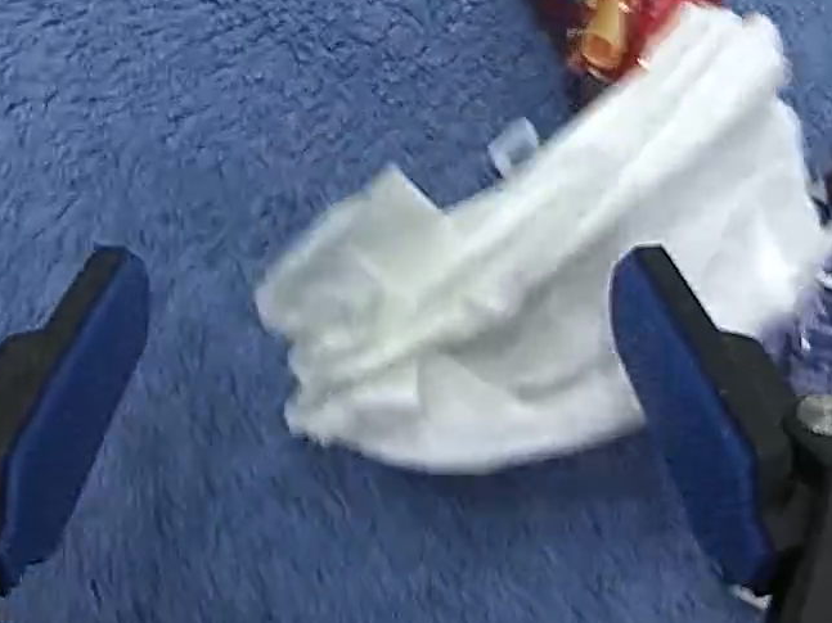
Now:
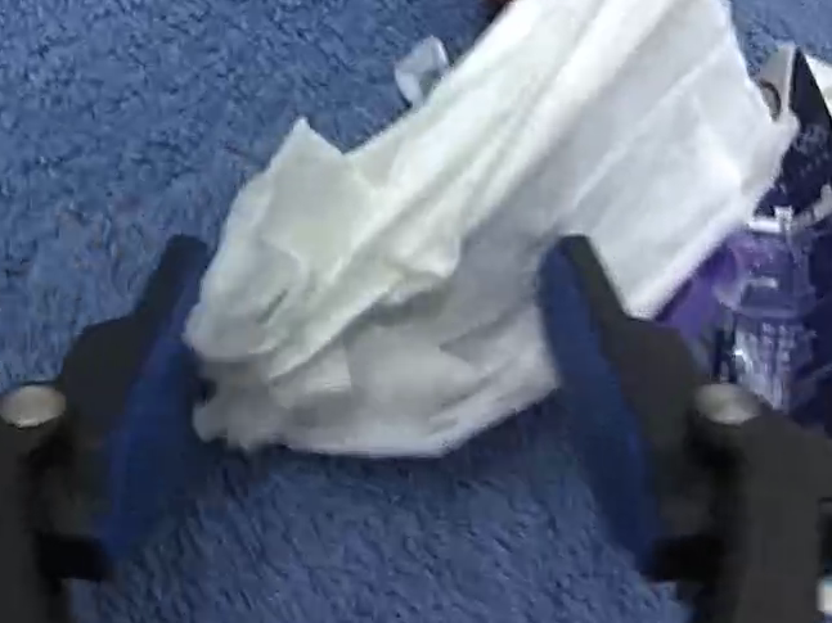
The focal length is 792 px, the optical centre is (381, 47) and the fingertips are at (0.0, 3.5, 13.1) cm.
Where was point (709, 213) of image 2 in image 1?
[759, 300]
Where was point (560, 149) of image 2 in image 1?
[624, 224]
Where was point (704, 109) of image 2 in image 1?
[761, 211]
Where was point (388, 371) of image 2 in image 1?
[452, 395]
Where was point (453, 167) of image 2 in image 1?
[524, 226]
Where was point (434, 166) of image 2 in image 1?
[507, 222]
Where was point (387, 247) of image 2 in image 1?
[458, 285]
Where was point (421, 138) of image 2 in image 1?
[506, 205]
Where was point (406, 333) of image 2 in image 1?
[470, 364]
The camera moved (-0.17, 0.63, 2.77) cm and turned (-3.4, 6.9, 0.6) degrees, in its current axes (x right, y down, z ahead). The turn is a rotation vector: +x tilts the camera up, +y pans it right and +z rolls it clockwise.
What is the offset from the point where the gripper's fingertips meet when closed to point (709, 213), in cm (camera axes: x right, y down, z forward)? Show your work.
Same point in image 1: (759, 300)
Lens distortion: too large to triangulate
Depth by eye: about 12.5 cm
Right of the camera: about 5.6 cm
Down from the camera: about 2.8 cm
Offset = (right, down, depth) - fingertips = (5.6, 2.8, 12.5) - (0.0, 3.5, 13.1) = (5.6, -0.7, -0.6) cm
Would the fingertips close on that exact spot? no
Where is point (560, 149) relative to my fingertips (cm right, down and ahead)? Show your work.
Same point in image 1: (624, 224)
Lens distortion: too large to triangulate
Depth by eye: about 12.0 cm
Right of the camera = (x - centre x) * depth / focal length = (560 - 381) * 12.0 / 792 = 2.7 cm
Down from the camera = (y - centre y) * depth / focal length = (149 - 47) * 12.0 / 792 = 1.5 cm
Offset = (right, down, depth) - fingertips = (2.7, 1.5, 12.0) - (0.0, 3.5, 13.1) = (2.7, -2.0, -1.1) cm
Would the fingertips close on that exact spot? no
